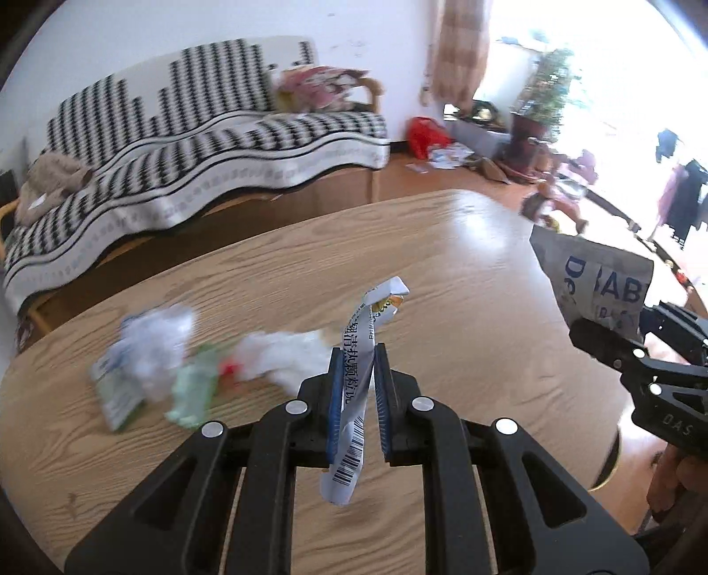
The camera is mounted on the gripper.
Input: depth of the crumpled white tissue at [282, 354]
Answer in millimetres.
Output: 229
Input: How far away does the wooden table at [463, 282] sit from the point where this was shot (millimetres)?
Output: 349
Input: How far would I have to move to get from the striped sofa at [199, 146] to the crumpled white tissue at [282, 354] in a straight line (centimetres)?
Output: 81.2
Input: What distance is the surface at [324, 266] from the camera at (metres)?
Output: 0.354
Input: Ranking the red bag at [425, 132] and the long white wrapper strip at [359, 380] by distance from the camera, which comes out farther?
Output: red bag
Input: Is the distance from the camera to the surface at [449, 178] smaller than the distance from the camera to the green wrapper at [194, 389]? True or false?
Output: false
